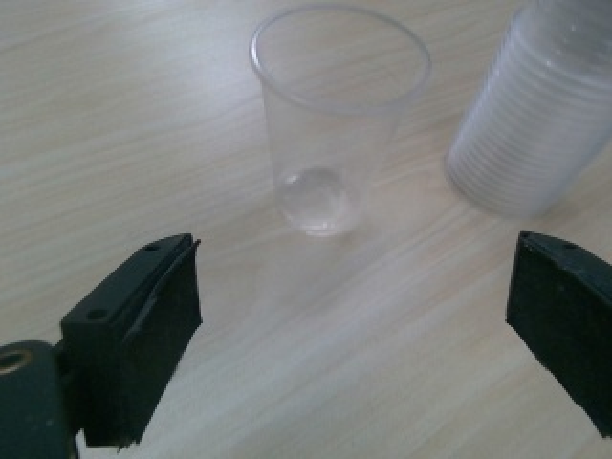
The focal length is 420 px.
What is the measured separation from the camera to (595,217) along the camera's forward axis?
24.7 centimetres

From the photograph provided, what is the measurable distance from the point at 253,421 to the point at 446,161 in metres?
0.18

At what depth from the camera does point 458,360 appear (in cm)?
19.1

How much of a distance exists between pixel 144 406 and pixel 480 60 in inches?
13.83

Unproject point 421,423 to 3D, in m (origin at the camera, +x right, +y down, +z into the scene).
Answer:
(0.049, 0.083, 0.175)

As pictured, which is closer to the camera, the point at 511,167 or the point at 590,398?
the point at 590,398

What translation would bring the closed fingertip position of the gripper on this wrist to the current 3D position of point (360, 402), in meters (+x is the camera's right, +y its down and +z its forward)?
(0.012, 0.067, 0.065)

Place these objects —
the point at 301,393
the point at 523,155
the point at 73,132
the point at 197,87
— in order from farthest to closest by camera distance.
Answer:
1. the point at 197,87
2. the point at 73,132
3. the point at 523,155
4. the point at 301,393

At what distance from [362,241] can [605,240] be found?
0.15 meters

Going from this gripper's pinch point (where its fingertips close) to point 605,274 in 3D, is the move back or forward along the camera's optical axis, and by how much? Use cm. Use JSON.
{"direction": "back", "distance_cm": 3.8}

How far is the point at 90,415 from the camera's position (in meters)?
0.07

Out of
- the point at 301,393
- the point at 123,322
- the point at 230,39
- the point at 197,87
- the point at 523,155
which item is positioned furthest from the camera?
the point at 230,39

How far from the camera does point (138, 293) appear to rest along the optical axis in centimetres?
7.3

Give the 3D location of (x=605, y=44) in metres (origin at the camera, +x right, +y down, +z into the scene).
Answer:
(0.116, -0.072, 0.158)

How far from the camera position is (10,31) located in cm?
30.1

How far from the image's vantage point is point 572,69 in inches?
6.55

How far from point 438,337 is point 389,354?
0.087ft

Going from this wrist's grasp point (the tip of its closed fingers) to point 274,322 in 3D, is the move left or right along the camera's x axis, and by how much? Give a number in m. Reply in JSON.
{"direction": "left", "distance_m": 0.027}

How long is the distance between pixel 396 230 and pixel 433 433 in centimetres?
10.3

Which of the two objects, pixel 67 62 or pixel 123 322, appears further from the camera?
pixel 67 62

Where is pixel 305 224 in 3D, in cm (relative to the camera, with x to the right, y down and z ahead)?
(0.0, -0.3, 22.2)

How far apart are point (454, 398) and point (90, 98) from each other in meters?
0.27

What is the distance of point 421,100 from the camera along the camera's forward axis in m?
0.30

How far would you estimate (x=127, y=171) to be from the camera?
23.8cm

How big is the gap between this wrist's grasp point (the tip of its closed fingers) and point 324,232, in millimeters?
112

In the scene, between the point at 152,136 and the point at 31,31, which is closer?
the point at 152,136

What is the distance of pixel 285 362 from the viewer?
0.607ft
